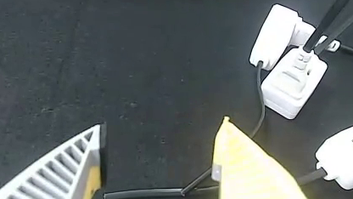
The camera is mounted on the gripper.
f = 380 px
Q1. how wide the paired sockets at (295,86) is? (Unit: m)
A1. 0.030

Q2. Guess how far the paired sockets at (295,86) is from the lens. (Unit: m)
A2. 0.255

